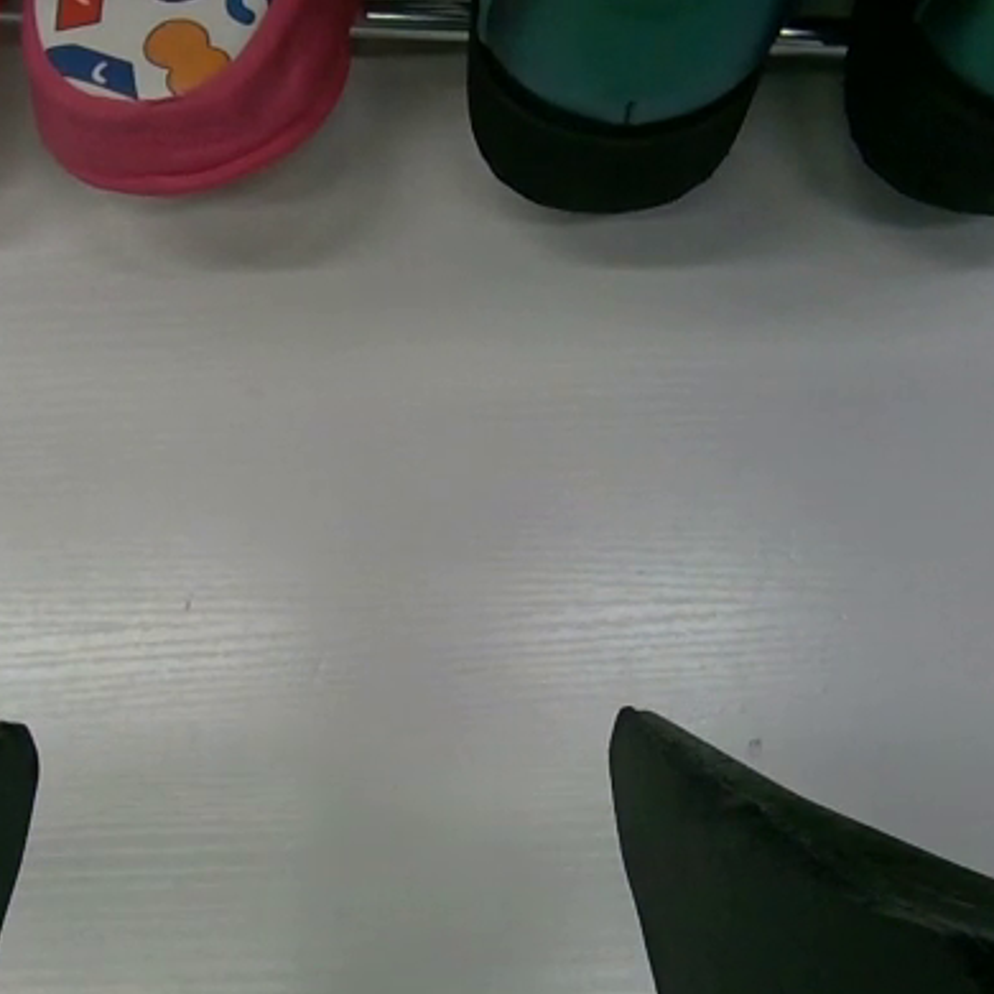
- how much further does the gripper need to advance to be level with the dark teal shoe at column 607, row 93
- 14.7 cm
- Are my finger tips less than 40 cm off from the pink-red patterned flip-flop at column 164, row 90? Write 1 for yes and 0 for no.
- 1
- Gripper needs to go left or right to reach the dark teal shoe at column 607, row 93?
- right
